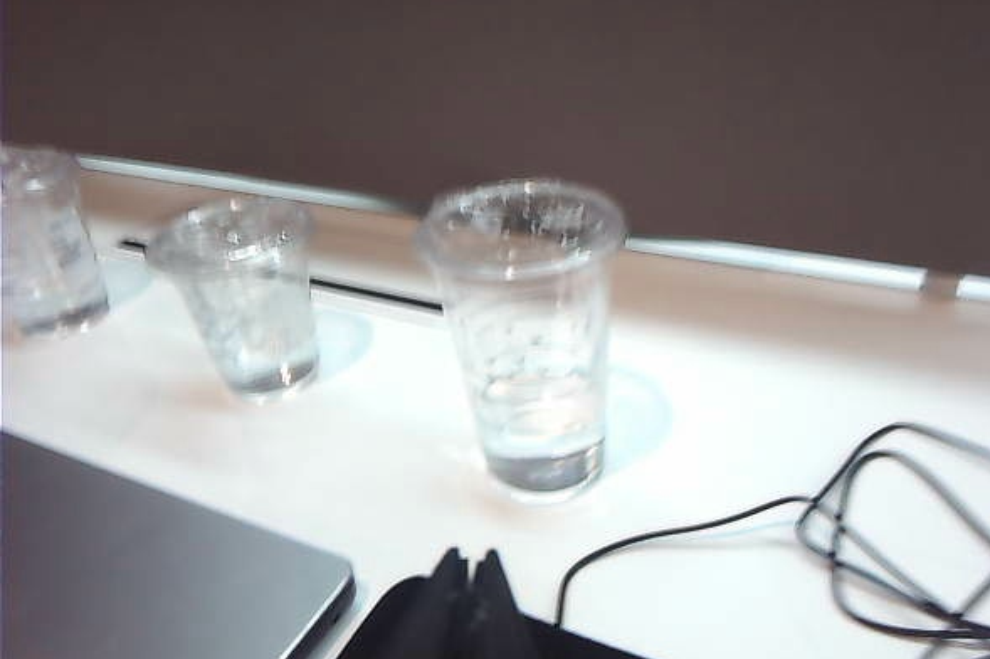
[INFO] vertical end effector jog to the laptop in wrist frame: down 0.209 meters
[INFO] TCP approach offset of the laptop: 0.152 meters
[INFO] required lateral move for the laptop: left
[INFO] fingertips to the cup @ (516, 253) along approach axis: 0.226 meters
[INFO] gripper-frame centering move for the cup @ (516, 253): left 0.009 meters; down 0.079 meters
